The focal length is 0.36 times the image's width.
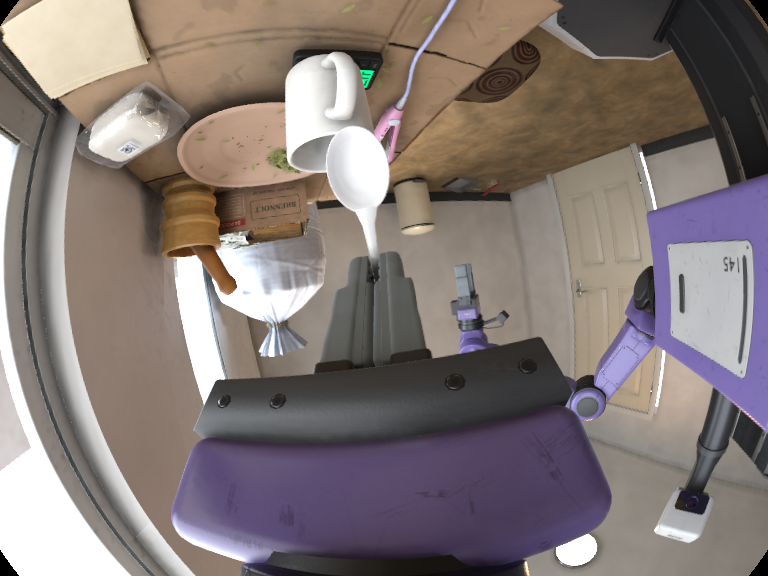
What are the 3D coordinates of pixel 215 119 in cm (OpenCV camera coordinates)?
(-19.3, -19.3, 24.0)

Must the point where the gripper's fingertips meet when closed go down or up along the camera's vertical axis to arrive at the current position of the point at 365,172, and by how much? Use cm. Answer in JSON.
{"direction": "up", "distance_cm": 5.6}

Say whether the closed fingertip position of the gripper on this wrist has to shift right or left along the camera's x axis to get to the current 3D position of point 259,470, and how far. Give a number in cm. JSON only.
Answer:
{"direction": "left", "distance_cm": 2.3}

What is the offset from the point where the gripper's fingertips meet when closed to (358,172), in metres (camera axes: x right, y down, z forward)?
(-0.011, -0.056, -0.012)

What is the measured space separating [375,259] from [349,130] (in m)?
0.070

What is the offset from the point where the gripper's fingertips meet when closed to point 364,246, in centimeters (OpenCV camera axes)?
(-14.3, -30.3, 192.0)

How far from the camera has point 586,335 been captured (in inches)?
75.86

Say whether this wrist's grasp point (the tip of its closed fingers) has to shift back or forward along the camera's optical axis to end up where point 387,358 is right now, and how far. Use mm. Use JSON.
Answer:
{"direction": "back", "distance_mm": 70}

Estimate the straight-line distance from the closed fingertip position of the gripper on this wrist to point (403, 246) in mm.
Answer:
2061

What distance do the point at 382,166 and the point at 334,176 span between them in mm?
26

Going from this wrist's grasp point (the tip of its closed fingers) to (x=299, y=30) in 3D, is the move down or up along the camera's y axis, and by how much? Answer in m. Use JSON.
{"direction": "up", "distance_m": 0.220}

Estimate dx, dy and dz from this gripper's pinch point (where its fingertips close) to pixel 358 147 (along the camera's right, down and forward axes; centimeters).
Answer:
(-1.1, -6.8, -1.8)

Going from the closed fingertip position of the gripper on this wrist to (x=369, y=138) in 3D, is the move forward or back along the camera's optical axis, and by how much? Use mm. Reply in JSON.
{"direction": "back", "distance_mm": 24}

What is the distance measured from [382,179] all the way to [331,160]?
29mm

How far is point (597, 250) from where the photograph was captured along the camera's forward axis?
1.731 meters

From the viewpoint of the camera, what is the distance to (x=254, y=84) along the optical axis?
221 millimetres

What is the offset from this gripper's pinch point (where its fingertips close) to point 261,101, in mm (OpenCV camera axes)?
(-140, -211, 101)

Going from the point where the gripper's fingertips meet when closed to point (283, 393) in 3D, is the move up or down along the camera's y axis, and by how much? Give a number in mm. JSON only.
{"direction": "down", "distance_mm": 33}

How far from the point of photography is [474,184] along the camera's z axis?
2.068 m

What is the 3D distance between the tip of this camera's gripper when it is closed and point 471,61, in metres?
0.282
